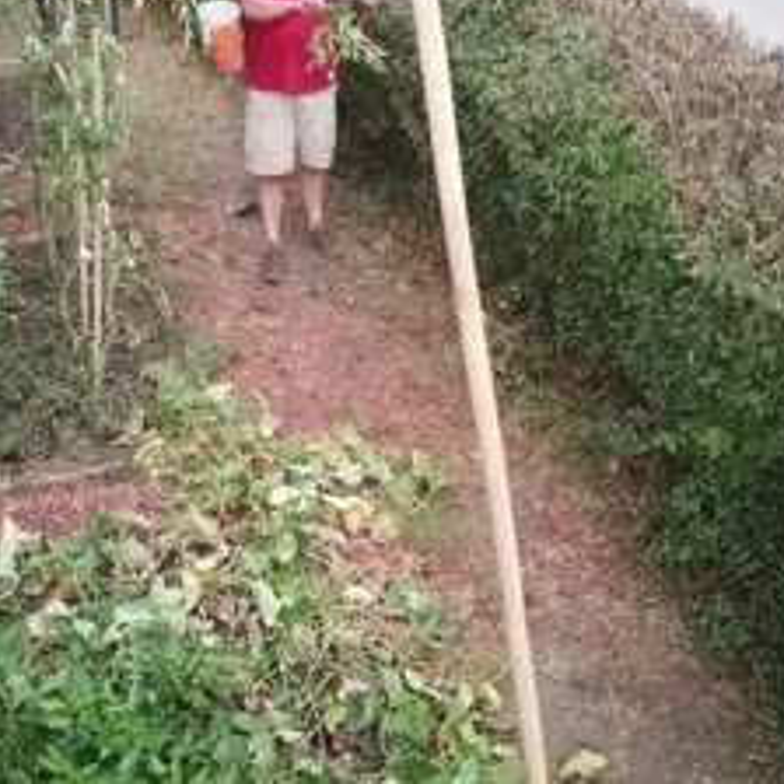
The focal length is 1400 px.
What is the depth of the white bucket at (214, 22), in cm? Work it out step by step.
Opposite edges: (210, 0), (211, 48)
Actual span ≈ 27.8 cm
Apparent span = √((211 − 210)² + (48 − 0)²) = 48 px
Distance = focal length × actual span ÷ apparent span = 1400 × 27.8 ÷ 48 = 810.8 cm
